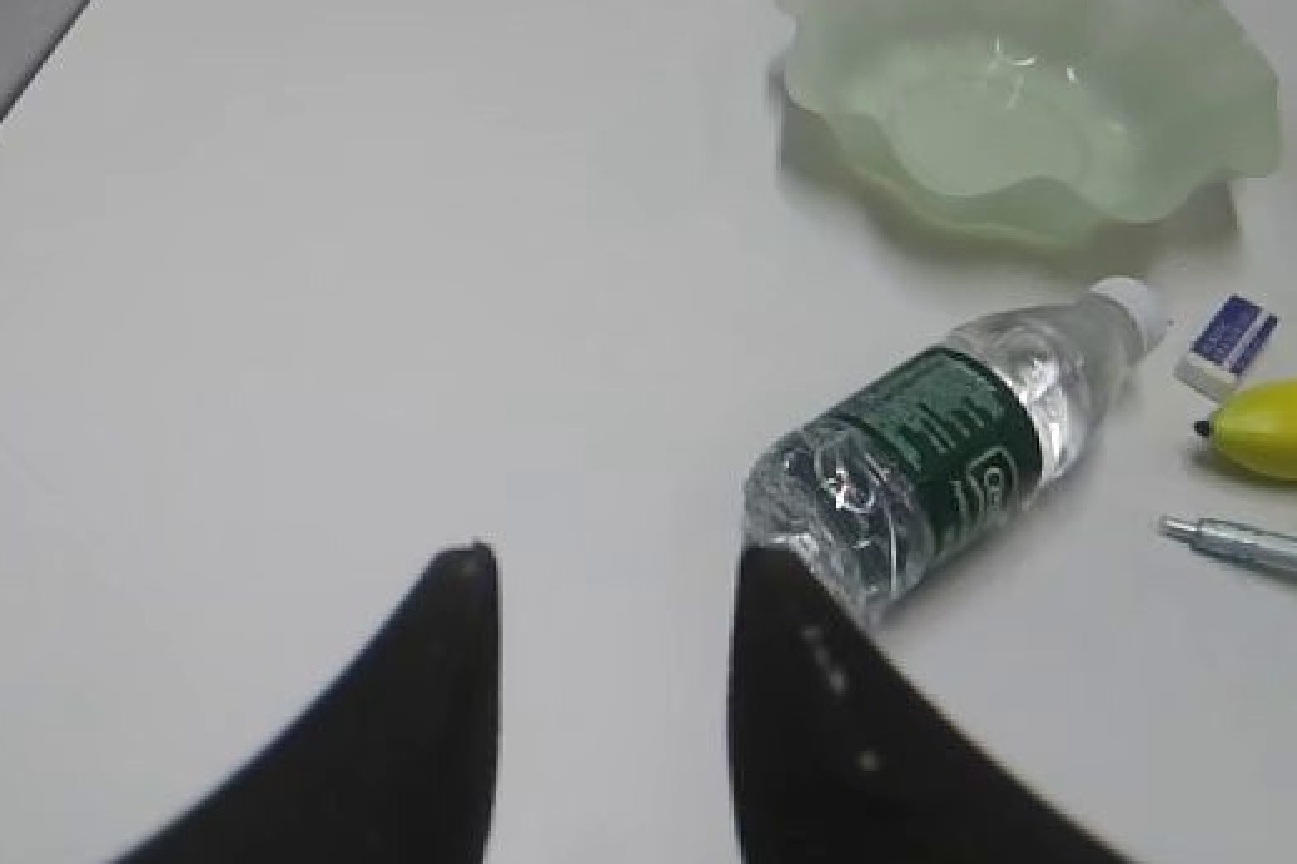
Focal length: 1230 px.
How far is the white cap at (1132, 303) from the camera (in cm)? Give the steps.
Physical size ≈ 2.7 cm
Opposite edges: (1113, 279), (1160, 338)
Size in the image = √((1160 - 1113)² + (338 - 279)²) = 75 px
Distance = focal length · physical size / size in the image = 1230 · 2.7 / 75 = 44.3 cm
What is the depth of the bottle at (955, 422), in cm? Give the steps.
Physical size ≈ 5.5 cm
Opposite edges: (908, 362), (1020, 506)
Size in the image = √((1020 - 908)² + (506 - 362)²) = 182 px
Distance = focal length · physical size / size in the image = 1230 · 5.5 / 182 = 37.2 cm
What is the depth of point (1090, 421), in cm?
40.1
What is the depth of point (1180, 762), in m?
0.377
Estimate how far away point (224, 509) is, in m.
0.411
